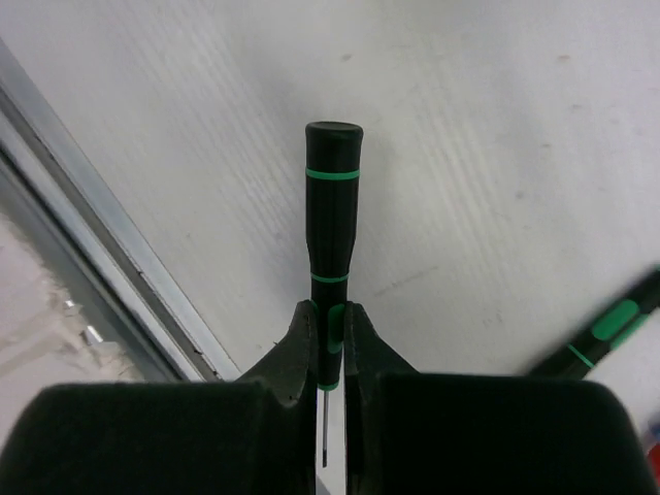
Euclidean the surface at (395, 21)–the surface at (290, 317): 12.1 cm
the surface at (601, 173) camera depth: 15.4 cm
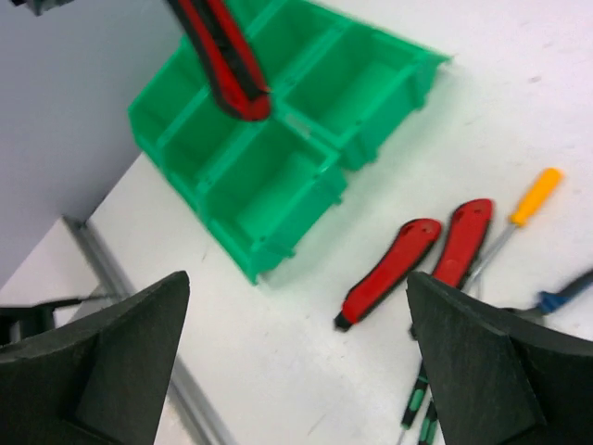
Euclidean the surface at (31, 122)–the surface at (329, 55): 46.5 cm
the surface at (164, 247) camera depth: 55.2 cm
